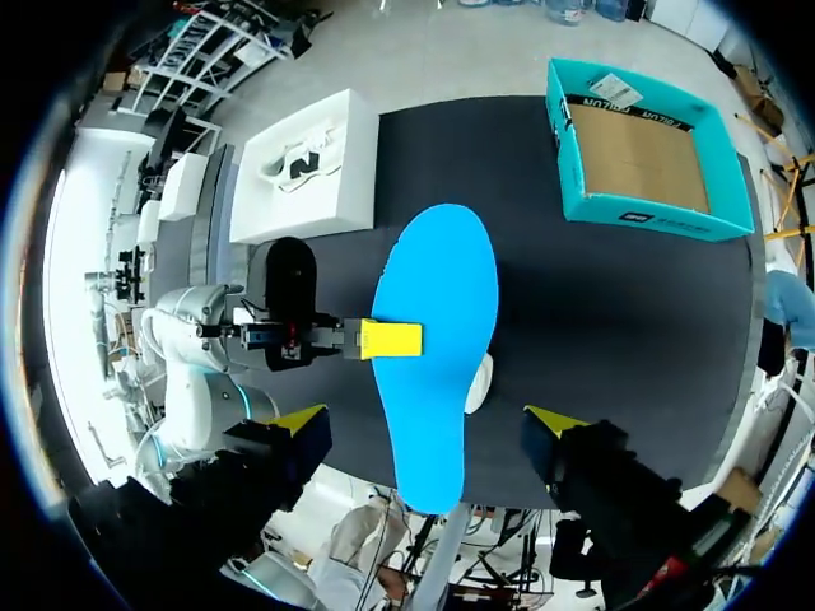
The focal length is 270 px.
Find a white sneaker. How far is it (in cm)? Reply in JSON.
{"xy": [479, 387], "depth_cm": 46.6}
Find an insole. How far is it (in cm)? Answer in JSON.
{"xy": [439, 276], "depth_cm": 18.5}
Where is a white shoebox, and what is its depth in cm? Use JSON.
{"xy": [298, 209], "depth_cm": 62.1}
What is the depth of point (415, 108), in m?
0.498
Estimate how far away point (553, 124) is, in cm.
38.1
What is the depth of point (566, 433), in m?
0.073
